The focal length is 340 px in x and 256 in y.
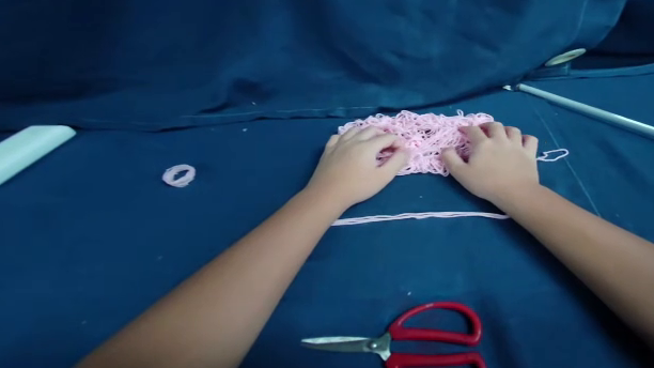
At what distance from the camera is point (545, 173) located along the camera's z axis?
391mm

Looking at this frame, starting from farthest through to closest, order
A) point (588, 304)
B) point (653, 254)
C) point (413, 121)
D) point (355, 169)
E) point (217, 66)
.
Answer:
point (217, 66)
point (413, 121)
point (355, 169)
point (588, 304)
point (653, 254)

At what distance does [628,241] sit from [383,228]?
22.9 cm

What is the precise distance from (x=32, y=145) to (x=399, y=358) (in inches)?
24.95

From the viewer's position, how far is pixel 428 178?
414mm

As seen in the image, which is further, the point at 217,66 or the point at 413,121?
the point at 217,66

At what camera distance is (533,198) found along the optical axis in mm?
309

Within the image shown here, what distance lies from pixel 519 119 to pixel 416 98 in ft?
0.56

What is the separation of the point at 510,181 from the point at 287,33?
1.338 ft

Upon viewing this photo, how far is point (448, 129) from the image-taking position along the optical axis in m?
0.46

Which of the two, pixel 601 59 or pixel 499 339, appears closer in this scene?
pixel 499 339

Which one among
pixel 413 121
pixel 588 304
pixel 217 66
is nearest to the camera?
pixel 588 304

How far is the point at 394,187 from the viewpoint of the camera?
0.41m

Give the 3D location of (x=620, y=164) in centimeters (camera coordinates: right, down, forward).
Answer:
(37.1, -2.6, 36.3)

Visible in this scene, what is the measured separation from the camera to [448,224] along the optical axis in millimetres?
368

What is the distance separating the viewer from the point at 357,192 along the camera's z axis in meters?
0.39

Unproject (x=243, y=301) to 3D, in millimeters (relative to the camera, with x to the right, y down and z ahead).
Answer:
(-60, 117, 313)

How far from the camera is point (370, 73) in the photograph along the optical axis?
49.5 centimetres

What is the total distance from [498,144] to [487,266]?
17.8 cm

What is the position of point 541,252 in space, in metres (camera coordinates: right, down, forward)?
(0.210, 0.091, 0.318)

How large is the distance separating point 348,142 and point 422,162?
10.2 centimetres

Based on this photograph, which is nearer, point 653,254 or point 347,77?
point 653,254

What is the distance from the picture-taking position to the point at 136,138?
612mm
